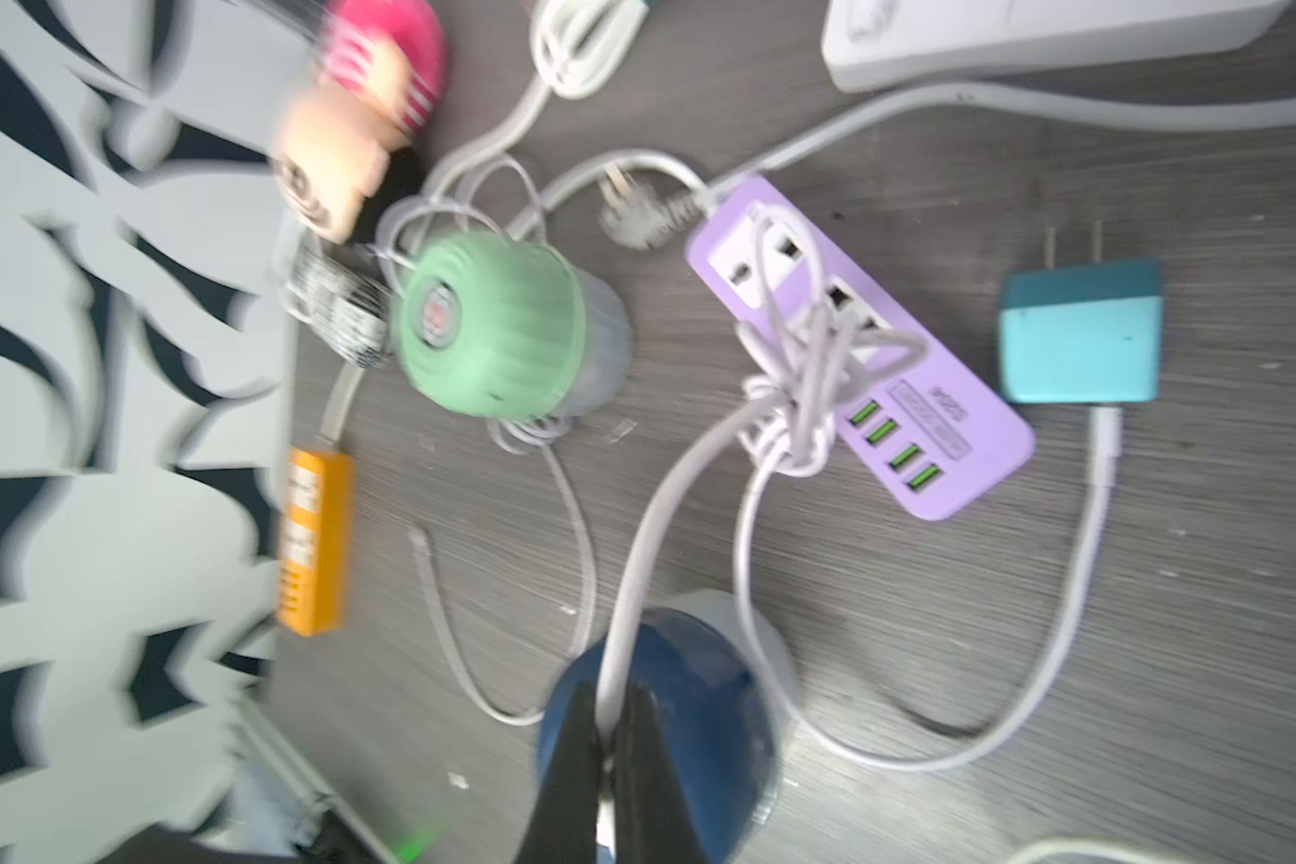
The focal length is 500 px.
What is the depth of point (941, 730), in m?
0.216
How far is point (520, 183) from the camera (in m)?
0.363
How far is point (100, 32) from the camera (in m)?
0.447
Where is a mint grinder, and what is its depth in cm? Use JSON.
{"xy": [501, 325], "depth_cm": 21.8}
